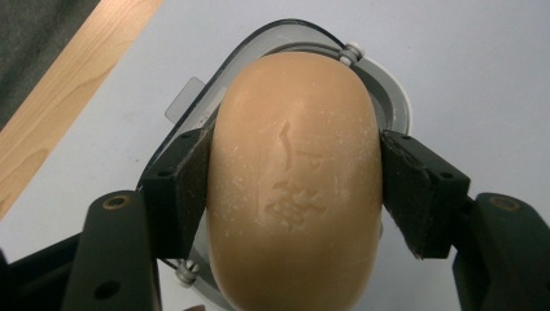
Prompt: Tell me which of the spot at 112,71 and the spot at 546,160 is more distant from the lens. Tell me briefly.
Response: It would be the spot at 112,71.

Prompt: what is distance of the spot at 140,97 to the camera
(in centimetres) A rough figure will do. Tell me briefly.
Response: Roughly 19 centimetres.

Prompt: Okay, how far behind the spot at 472,290 does the spot at 179,74 sit? (in centimetres) A rough figure will do. Tell me briefly.
Response: That's about 12 centimetres.

Prompt: Tell me the distance from the viewpoint to the spot at 388,43. (in centimetres) A rough figure will do. Tell me briefly.
Response: 17 centimetres.

Prompt: depth of the spot at 278,219
(in centimetres) A rough figure will do. Tell me briefly.
Response: The spot at 278,219 sits about 8 centimetres away.

Prompt: Not the pixel distance, the real one: how far is the spot at 472,290 from the spot at 179,74? (in centimetres) A rough figure will do. Tell me briefly.
Response: roughly 18 centimetres

